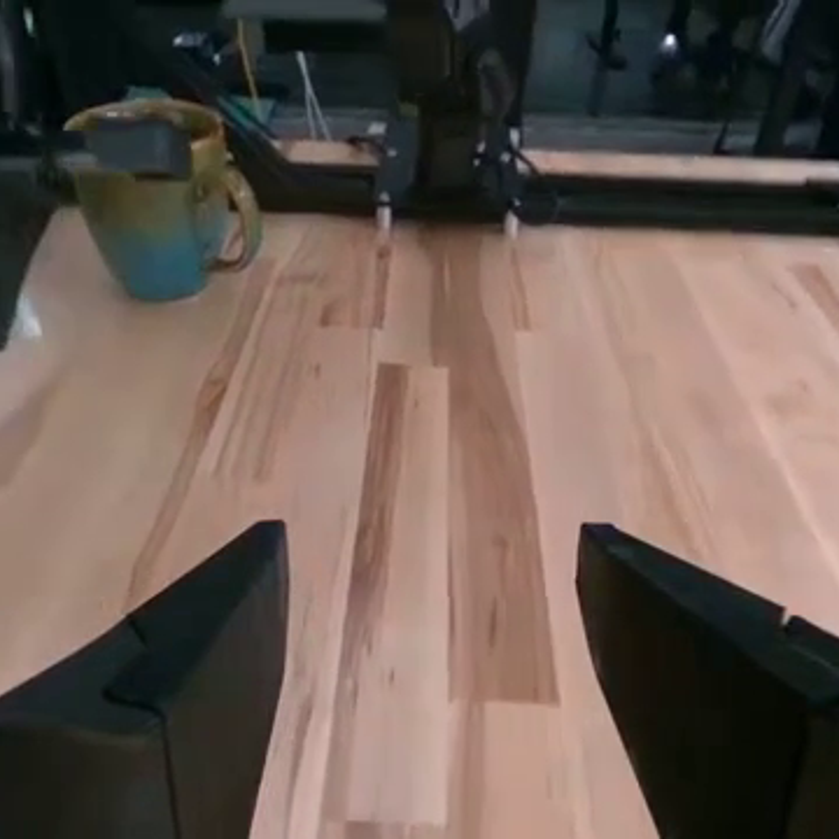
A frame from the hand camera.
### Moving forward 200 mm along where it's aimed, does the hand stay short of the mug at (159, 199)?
Yes.

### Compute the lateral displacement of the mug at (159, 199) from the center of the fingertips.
141 mm to the left.

